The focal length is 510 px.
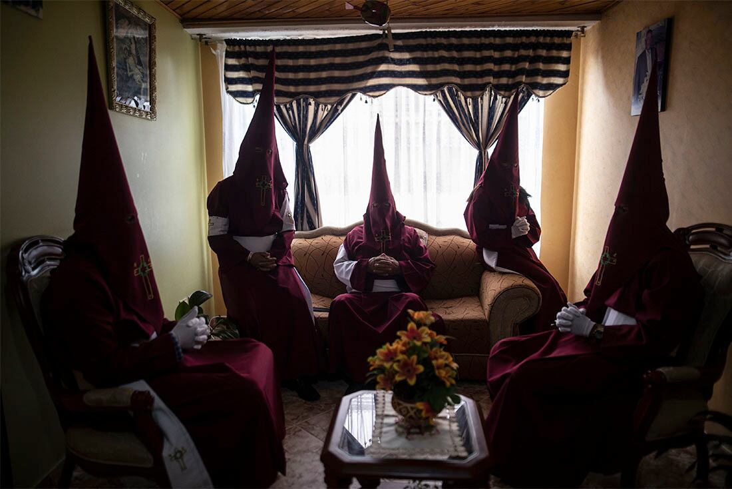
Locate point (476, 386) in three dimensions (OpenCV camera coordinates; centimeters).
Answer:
(70, 89, 322)

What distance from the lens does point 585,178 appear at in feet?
13.1

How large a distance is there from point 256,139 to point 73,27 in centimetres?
107

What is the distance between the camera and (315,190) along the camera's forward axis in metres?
4.17

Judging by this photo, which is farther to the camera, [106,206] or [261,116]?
[261,116]

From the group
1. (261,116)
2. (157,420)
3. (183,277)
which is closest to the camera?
(157,420)

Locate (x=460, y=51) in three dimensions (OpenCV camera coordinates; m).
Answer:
(0.74, -1.50, 3.97)

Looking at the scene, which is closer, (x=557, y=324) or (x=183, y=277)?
(x=557, y=324)

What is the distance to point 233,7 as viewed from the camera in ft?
11.7

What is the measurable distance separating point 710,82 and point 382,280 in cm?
208

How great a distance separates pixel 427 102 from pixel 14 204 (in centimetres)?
300

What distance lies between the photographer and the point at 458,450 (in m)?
1.73

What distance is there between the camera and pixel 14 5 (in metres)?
2.10

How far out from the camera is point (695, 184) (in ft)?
8.75

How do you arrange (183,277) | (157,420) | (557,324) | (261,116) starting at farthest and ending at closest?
(183,277)
(261,116)
(557,324)
(157,420)

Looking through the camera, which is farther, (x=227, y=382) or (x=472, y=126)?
(x=472, y=126)

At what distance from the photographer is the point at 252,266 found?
3.10m

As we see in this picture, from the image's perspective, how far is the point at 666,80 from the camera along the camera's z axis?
114 inches

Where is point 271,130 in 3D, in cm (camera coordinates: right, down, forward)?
(-58, -70, 313)

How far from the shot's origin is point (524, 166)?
4152 mm

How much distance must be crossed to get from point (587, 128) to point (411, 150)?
1377 mm

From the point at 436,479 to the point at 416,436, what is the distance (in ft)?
0.64

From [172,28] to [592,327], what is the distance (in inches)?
133
